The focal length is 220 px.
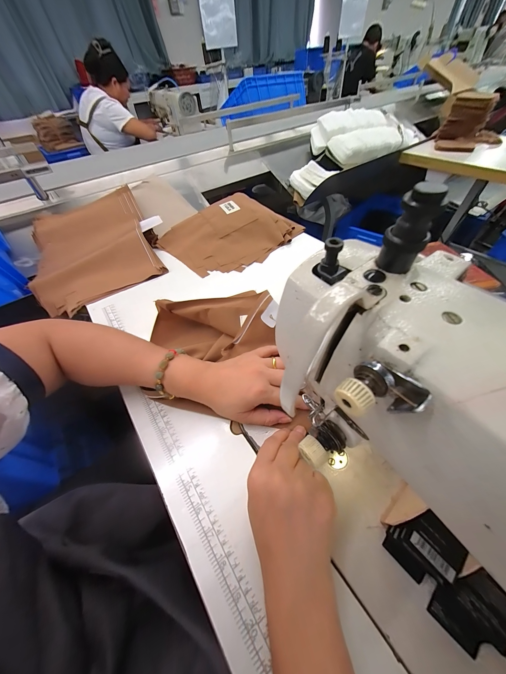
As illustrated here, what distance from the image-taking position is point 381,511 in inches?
9.13

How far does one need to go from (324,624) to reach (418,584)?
0.353 ft

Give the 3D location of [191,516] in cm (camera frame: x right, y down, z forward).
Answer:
(-6.6, 19.4, 24.0)

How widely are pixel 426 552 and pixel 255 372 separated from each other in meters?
0.216

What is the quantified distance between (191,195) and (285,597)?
0.999 meters

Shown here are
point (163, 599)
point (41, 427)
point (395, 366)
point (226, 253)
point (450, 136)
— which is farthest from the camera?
point (450, 136)

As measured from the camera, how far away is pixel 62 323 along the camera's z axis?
0.297 metres

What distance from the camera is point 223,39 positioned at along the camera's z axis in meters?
1.389

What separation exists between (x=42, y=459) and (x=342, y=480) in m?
0.703

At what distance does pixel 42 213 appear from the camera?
66.6cm

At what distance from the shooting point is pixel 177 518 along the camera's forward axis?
240 mm

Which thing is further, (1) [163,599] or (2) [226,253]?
(2) [226,253]

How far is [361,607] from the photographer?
0.192m

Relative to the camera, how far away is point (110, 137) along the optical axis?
1423 millimetres

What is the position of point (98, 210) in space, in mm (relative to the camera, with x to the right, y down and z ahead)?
(-483, -396, 695)

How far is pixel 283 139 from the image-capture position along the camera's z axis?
1030 mm

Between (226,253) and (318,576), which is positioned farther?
(226,253)

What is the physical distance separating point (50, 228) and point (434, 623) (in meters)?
1.020

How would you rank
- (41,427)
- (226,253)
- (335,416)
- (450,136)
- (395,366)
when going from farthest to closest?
(450,136)
(41,427)
(226,253)
(335,416)
(395,366)

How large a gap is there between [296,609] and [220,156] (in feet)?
3.989

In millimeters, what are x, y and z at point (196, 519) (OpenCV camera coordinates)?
(-60, 195, 238)

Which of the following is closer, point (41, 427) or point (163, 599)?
point (163, 599)

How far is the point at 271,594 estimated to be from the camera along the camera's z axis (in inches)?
6.60
